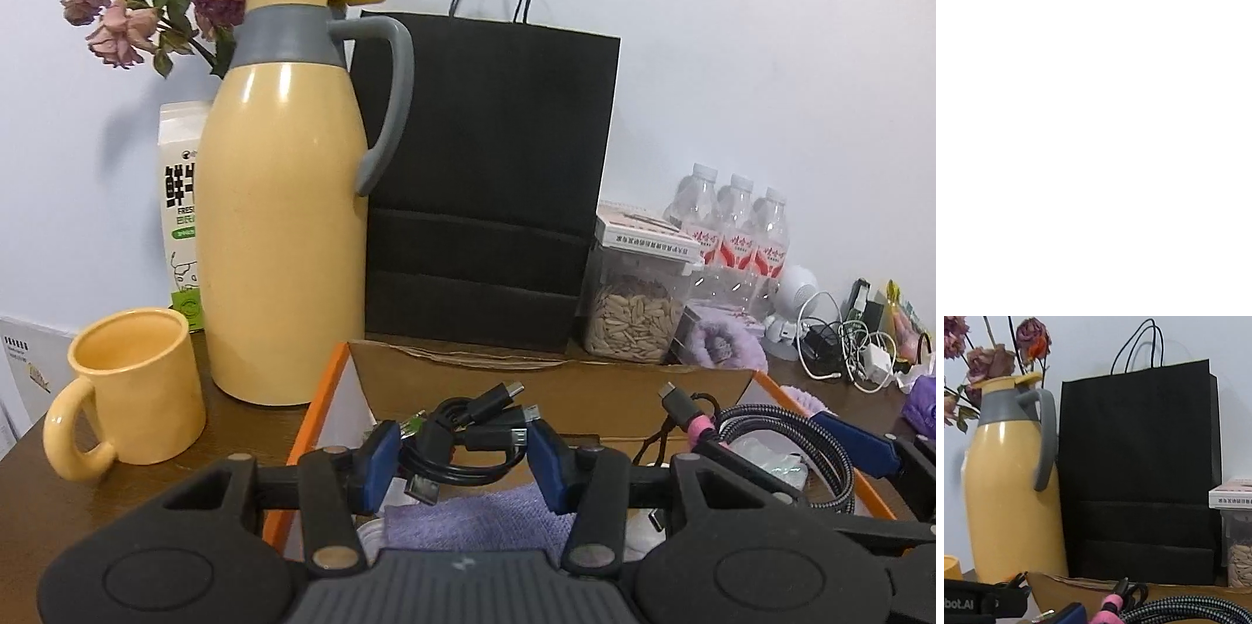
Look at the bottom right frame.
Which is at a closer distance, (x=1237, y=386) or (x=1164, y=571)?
(x=1164, y=571)

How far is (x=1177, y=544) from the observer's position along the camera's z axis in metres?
0.434

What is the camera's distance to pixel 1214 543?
0.407m

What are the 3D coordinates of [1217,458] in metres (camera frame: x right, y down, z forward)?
(0.171, -0.020, 0.435)

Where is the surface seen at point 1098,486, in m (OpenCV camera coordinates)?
(0.000, 0.025, 0.505)

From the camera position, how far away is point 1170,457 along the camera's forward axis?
0.439 m

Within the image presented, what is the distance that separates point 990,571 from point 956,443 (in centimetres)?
54.9

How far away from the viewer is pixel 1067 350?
0.646 m

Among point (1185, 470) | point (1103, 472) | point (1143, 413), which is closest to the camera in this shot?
point (1185, 470)

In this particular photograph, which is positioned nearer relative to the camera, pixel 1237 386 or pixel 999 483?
pixel 999 483

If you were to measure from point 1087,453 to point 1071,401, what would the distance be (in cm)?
9.5

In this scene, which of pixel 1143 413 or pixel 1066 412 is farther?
pixel 1066 412

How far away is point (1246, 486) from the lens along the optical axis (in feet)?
1.292

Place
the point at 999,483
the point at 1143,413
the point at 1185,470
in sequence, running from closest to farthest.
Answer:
the point at 999,483 < the point at 1185,470 < the point at 1143,413

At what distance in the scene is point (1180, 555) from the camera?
429 millimetres

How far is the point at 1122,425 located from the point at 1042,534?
200mm

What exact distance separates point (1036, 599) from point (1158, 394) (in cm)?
32.0

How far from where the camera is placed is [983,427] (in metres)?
0.421

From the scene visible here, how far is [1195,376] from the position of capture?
0.409 metres

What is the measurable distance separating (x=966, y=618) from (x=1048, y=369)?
24.53 inches

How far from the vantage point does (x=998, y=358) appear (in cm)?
47.5

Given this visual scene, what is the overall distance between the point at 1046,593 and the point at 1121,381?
1.065 ft

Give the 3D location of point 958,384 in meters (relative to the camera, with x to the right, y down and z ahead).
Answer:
(-0.400, -0.252, 0.817)
